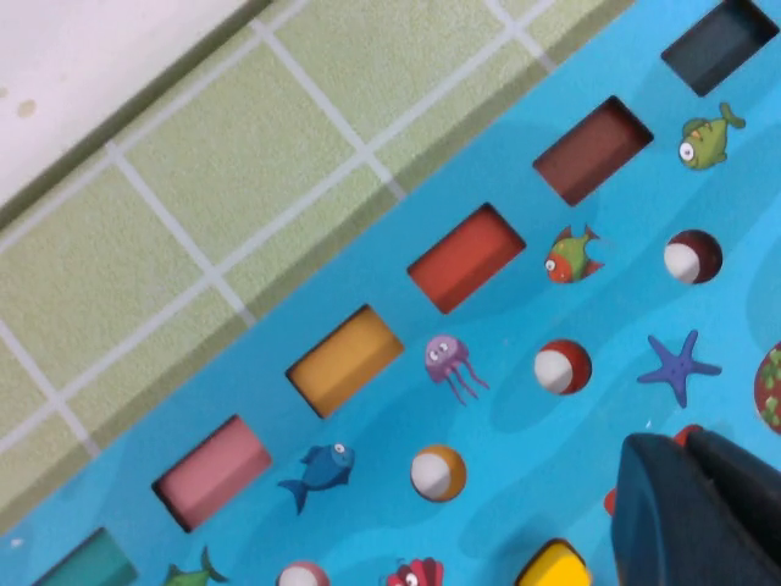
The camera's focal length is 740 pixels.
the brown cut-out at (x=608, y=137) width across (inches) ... 0.6
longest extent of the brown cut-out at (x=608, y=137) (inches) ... 1.0
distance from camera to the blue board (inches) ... 6.3
